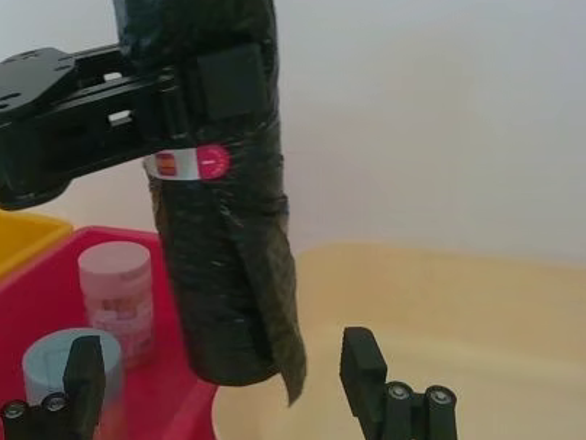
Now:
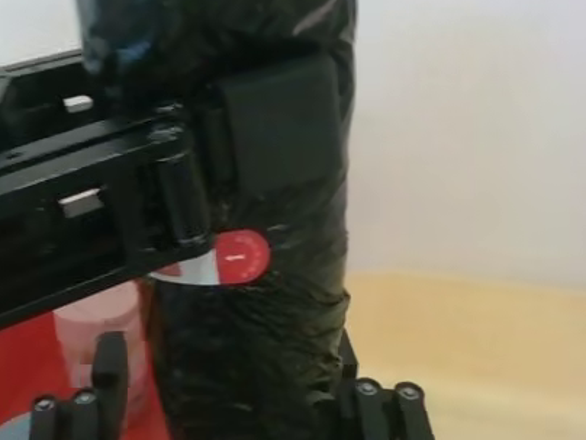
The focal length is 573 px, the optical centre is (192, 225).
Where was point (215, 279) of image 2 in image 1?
[197, 176]
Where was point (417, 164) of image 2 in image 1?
[383, 154]
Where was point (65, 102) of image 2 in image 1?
[105, 76]
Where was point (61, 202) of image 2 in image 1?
[109, 117]
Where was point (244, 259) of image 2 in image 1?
[214, 163]
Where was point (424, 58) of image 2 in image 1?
[387, 65]
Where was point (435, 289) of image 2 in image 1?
[397, 257]
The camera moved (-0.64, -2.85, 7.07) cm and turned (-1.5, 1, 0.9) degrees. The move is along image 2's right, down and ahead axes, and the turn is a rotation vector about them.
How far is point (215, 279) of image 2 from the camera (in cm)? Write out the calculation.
In image 1: (197, 176)
Lens distortion: small
Without the rotation = (197, 176) rotated by (1.5, -1, -0.9) degrees = (186, 161)
Parallax in y = 161 - 279 = -118 px
Pixels from centre = 161 - 225 = -64 px
Depth = (focal length * move down - pixels from centre * move ahead) / parallax = (573 * (-2.85) - (-64) * 7.07) / (-118) = (-1633.05 - (-452.48)) / (-118) = -1180.57 / (-118) = 10.0 cm
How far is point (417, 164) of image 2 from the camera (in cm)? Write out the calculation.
In image 1: (383, 154)
Lens distortion: small
Without the rotation = (383, 154) rotated by (1.5, -1, -0.9) degrees = (371, 136)
Parallax in x = 371 - 417 = -46 px
Pixels from centre = 371 - 192 = 179 px
Depth = (focal length * move right - pixels from centre * move ahead) / parallax = (573 * (-0.64) - 179 * 7.07) / (-46) = (-366.72 - 1265.53) / (-46) = -1632.25 / (-46) = 35.5 cm
